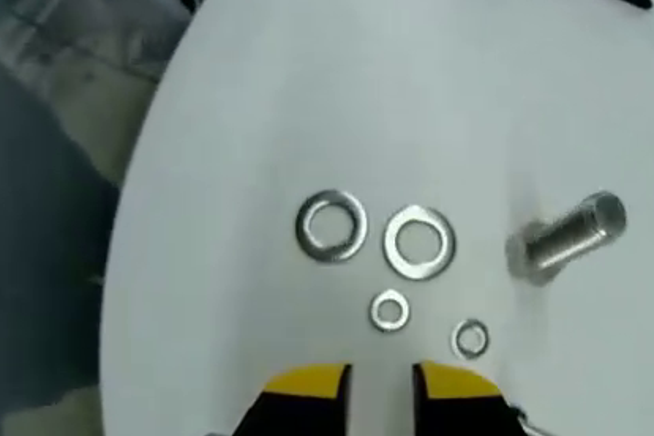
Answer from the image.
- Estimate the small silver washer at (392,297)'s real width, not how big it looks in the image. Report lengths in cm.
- 1.8 cm
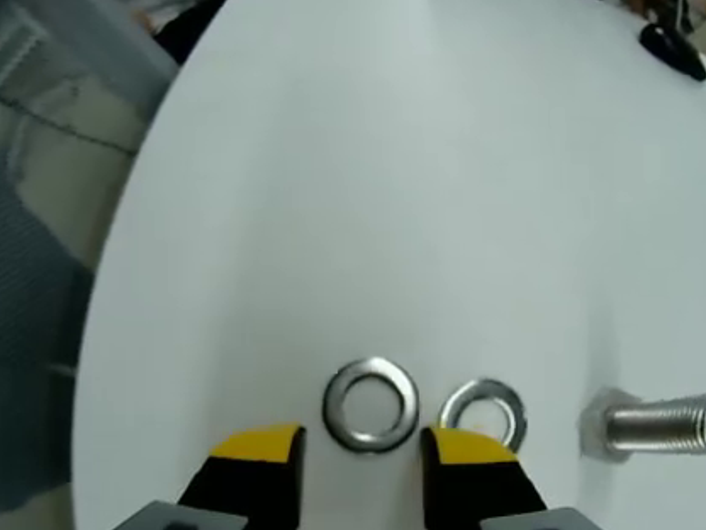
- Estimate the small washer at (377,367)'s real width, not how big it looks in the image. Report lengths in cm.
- 3.4 cm
